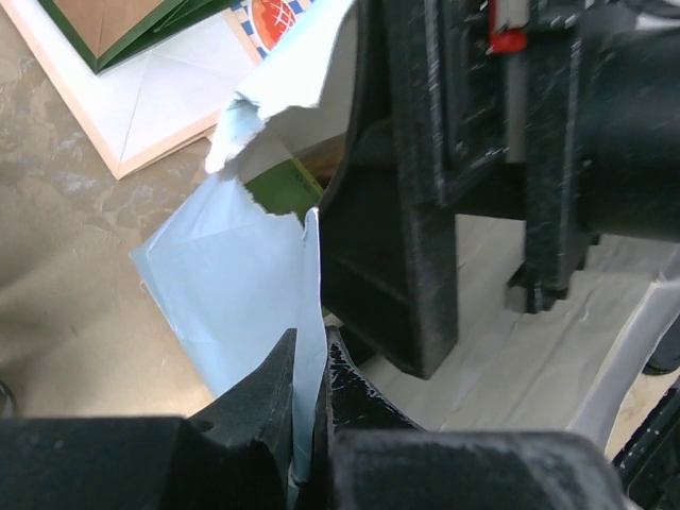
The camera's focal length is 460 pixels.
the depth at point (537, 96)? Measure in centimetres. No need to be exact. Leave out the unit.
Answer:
11
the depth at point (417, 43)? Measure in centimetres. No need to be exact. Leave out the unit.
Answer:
9
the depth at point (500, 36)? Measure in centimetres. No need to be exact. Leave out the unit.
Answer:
11
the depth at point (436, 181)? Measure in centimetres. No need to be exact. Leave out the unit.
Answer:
10
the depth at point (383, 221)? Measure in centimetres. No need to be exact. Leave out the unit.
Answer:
13
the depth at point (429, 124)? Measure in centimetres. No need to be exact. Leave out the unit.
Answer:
9
